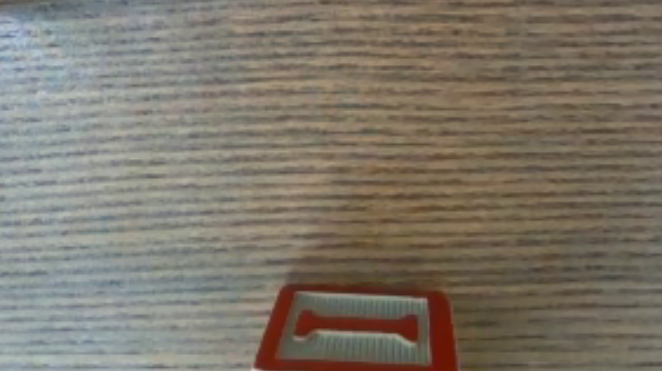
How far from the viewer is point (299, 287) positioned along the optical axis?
13.4 cm

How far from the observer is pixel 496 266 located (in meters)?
0.131

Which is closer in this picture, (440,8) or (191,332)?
(440,8)

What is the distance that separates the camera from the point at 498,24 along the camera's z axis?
0.392 feet

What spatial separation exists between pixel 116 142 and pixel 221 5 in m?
0.029

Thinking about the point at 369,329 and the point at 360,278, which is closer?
the point at 369,329

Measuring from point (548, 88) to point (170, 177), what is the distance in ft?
0.212

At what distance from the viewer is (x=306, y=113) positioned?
0.127m

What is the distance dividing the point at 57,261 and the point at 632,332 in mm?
105

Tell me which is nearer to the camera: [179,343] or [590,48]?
[590,48]

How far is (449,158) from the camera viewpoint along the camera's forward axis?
0.416 feet

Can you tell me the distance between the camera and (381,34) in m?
0.122

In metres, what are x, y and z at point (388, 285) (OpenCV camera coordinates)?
(0.010, 0.018, 0.134)

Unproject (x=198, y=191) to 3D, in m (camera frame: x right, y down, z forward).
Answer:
(-0.023, 0.001, 0.133)

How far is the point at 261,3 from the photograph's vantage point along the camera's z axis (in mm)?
122

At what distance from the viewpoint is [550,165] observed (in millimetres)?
125

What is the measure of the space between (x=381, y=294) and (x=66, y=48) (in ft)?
0.216

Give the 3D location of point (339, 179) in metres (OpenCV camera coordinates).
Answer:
(0.002, -0.001, 0.129)

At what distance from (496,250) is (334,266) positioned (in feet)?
0.093

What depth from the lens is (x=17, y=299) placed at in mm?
143

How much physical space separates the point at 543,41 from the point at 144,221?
0.074 metres
